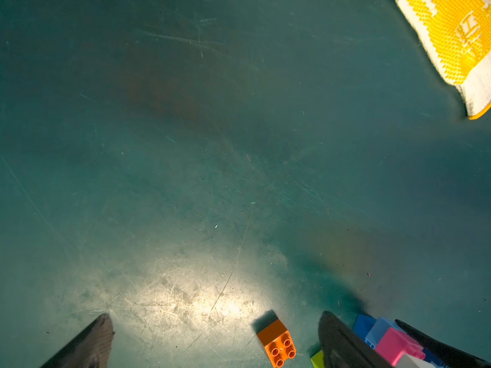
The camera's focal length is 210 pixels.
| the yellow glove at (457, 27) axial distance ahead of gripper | 23 cm |
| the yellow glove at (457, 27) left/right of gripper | right |
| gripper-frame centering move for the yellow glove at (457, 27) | right by 28 cm, then up by 14 cm |
